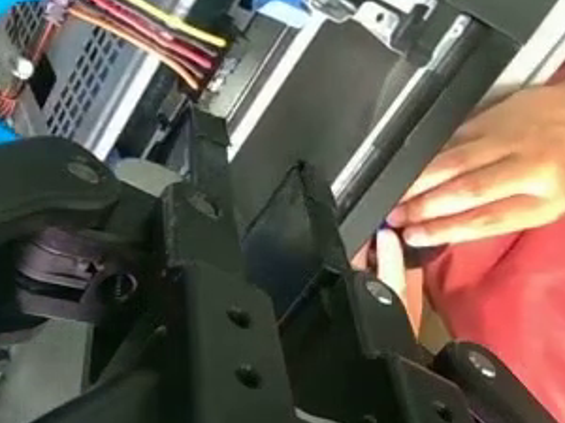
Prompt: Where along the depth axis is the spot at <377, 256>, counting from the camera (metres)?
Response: 0.519 metres

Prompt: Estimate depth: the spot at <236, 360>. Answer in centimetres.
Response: 8.2 centimetres

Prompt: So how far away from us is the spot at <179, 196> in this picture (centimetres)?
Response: 12.0 centimetres

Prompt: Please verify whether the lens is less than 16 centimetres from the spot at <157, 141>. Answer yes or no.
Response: No

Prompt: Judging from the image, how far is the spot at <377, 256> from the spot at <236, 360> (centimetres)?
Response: 44.3 centimetres

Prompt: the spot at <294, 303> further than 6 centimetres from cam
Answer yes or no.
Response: Yes

